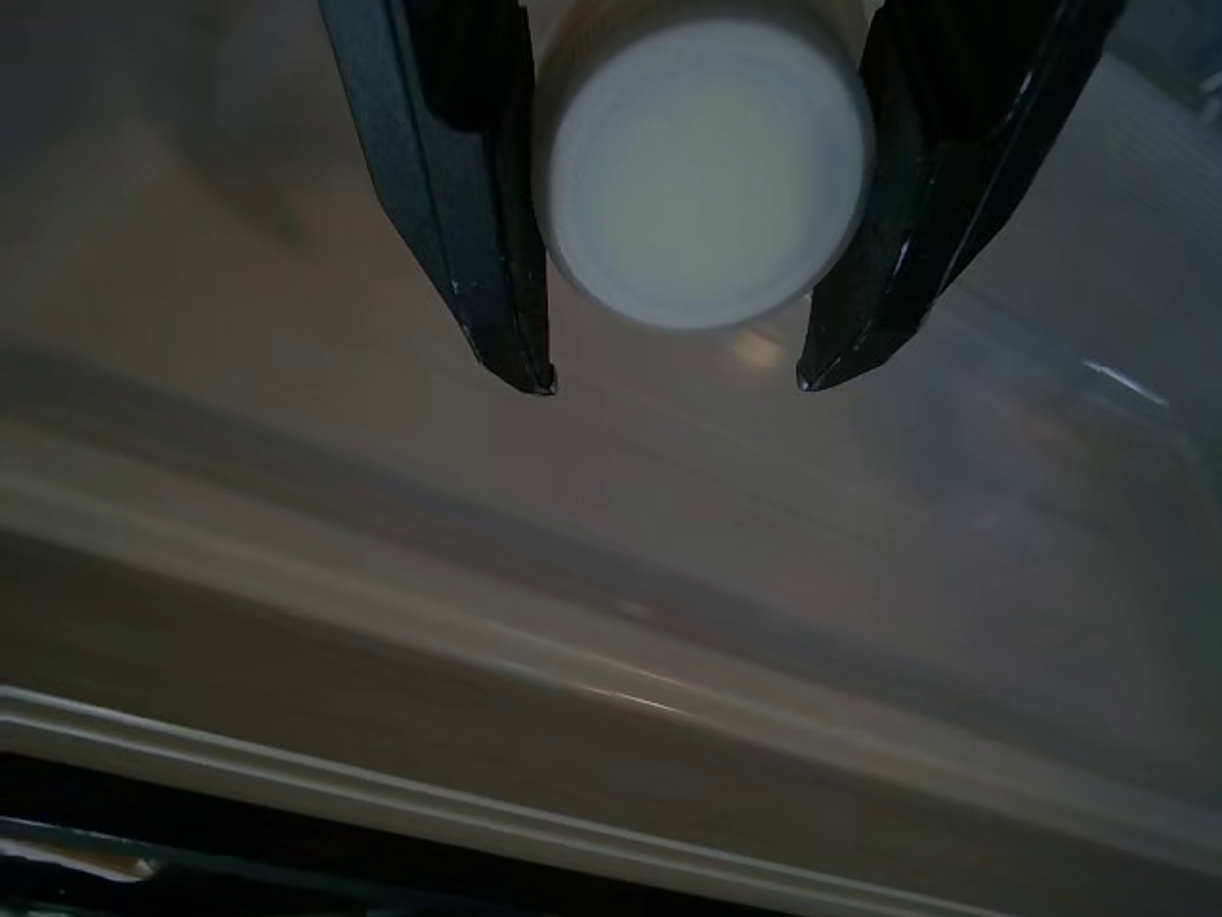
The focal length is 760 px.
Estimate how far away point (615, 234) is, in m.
0.078
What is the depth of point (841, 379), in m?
0.095
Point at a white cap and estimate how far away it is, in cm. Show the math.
Pixel: (705, 161)
Endpoints: (535, 166), (871, 166)
Apparent size = 871 - 535 = 336 px
Real size ≈ 3.3 cm
Depth = focal length × real size / apparent size = 760 × 3.3 / 336 = 7.5 cm
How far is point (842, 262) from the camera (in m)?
0.088
